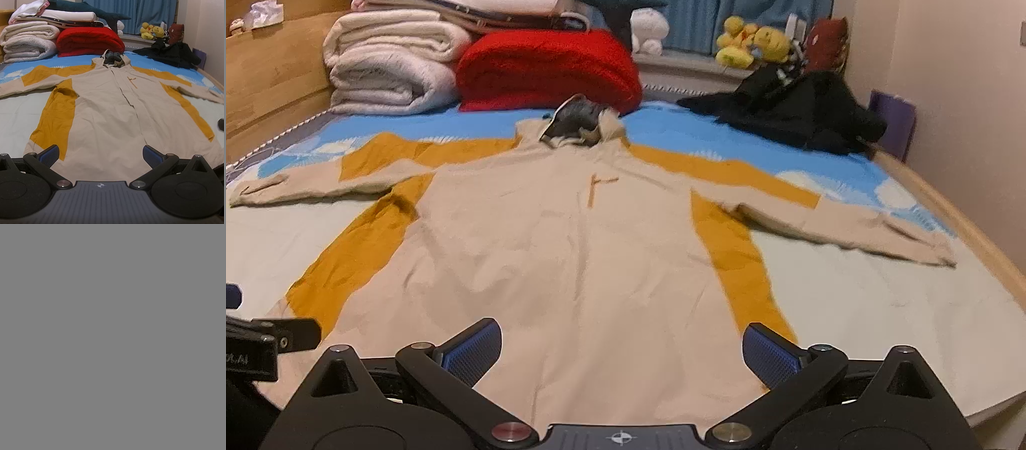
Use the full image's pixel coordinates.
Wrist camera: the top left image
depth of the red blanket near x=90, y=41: 91.7 centimeters
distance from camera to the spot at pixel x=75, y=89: 49.8 centimeters
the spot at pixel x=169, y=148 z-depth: 32.3 centimeters
